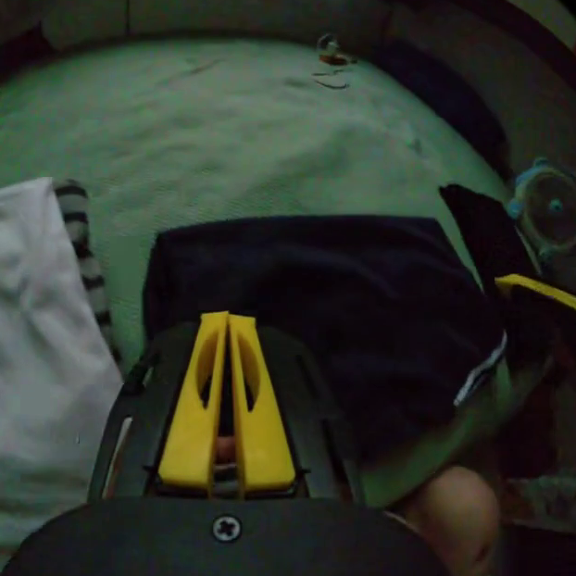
- extra depth of pixel (306, 154) over pixel (106, 363): 30.8 centimeters
- sensor-to-pixel (75, 386) distance: 13.7 centimeters
- additional distance pixel (329, 117) beyond pixel (294, 242): 24.1 centimeters
- far object pixel (106, 155) vs pixel (88, 457): pixel (106, 155)
- Distance (pixel (88, 457), pixel (329, 117)): 78.4 centimeters
